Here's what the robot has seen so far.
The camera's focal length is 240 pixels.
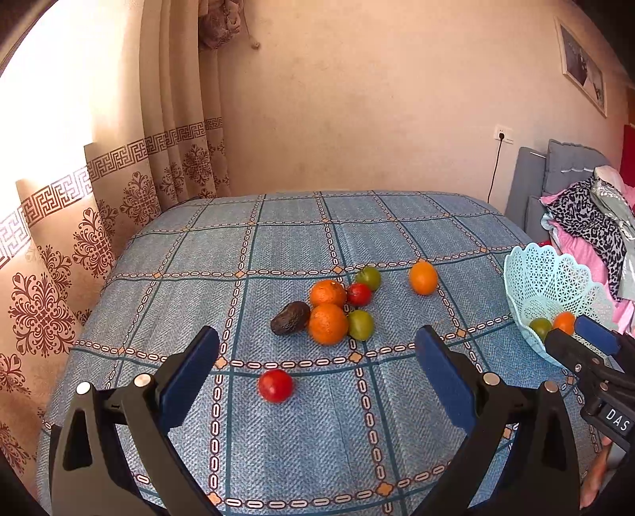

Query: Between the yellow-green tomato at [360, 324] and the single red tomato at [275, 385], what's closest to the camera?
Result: The single red tomato.
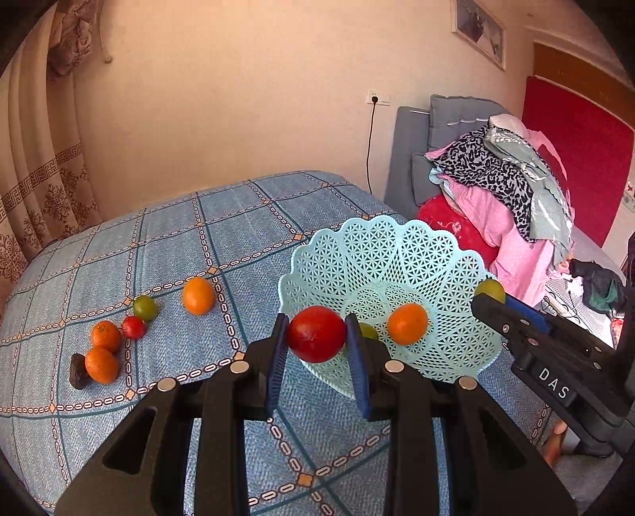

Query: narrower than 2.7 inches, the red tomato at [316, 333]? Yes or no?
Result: Yes.
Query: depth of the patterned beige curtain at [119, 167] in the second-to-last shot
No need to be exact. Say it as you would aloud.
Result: Fifteen inches.
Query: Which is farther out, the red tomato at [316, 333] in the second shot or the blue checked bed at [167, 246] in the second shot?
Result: The blue checked bed.
